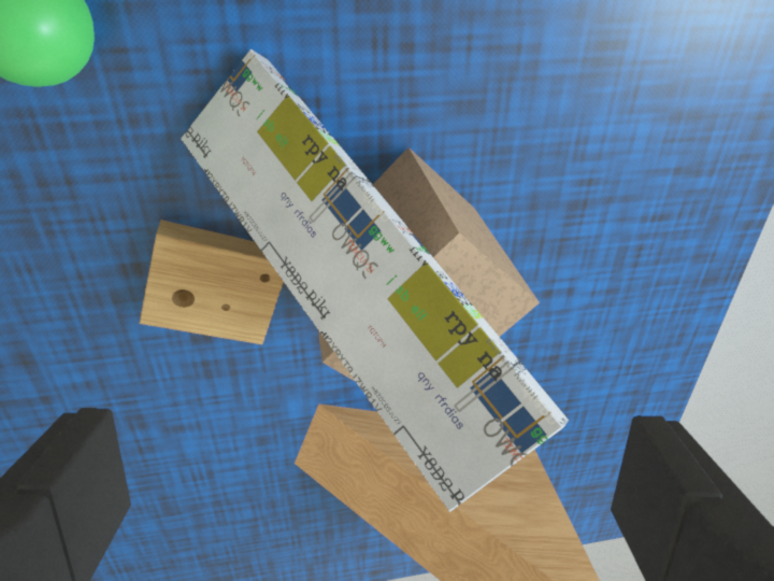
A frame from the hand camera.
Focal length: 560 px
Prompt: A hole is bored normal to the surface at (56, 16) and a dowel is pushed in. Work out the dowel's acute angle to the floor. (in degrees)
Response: 42 degrees

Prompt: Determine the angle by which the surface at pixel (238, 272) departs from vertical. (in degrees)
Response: 90 degrees

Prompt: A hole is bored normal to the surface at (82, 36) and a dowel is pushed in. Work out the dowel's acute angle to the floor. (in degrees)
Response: 20 degrees

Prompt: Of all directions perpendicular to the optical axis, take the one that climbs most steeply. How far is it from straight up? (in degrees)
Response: 54 degrees

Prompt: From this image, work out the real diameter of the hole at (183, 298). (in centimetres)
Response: 1 cm

